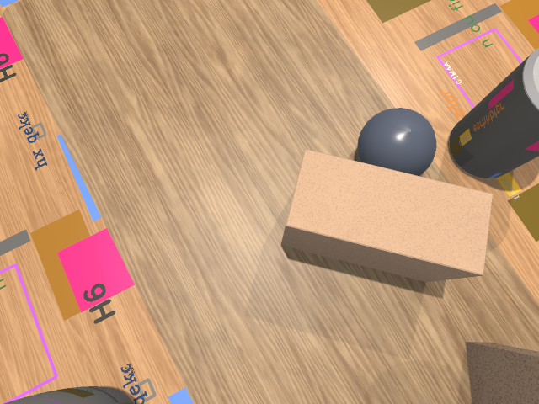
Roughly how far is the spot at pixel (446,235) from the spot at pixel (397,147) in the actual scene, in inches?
around 3.4 inches

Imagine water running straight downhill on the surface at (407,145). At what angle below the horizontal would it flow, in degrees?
around 22 degrees

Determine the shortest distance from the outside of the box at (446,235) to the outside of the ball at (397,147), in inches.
around 0.6 inches

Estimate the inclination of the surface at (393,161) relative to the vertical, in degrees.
around 42 degrees

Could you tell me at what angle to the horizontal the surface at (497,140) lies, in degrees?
around 90 degrees

